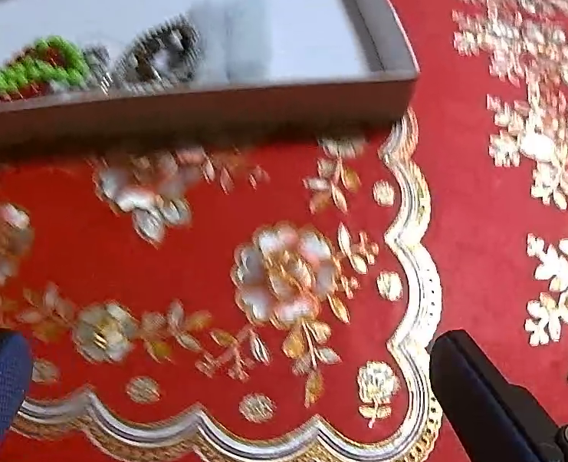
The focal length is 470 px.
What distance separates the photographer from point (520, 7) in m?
0.351

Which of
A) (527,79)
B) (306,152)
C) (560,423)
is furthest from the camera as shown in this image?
(527,79)

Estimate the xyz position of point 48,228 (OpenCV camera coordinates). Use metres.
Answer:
(-0.116, 0.000, 0.215)

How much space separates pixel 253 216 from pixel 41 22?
25.7 cm

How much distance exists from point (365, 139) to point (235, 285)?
0.360ft

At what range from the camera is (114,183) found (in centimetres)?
23.1

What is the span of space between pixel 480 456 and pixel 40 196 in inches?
9.02

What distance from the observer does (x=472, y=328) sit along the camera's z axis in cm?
19.6

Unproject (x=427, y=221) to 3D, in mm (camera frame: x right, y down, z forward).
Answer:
(71, -4, 225)

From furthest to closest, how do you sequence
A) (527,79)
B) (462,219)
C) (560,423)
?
1. (527,79)
2. (462,219)
3. (560,423)

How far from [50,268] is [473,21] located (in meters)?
0.344

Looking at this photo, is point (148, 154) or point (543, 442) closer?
point (543, 442)

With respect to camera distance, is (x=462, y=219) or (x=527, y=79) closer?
(x=462, y=219)

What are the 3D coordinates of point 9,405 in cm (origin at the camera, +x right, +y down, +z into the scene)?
(-6.3, 4.3, 9.3)

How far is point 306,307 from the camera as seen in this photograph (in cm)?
19.9

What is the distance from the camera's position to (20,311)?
0.190 meters

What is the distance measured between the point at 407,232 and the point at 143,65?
0.568ft

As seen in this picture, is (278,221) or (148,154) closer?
(278,221)

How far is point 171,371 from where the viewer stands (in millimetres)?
181

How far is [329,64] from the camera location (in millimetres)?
286

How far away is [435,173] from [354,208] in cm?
5.2

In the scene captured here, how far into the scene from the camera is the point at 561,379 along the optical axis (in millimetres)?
181

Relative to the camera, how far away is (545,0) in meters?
0.366
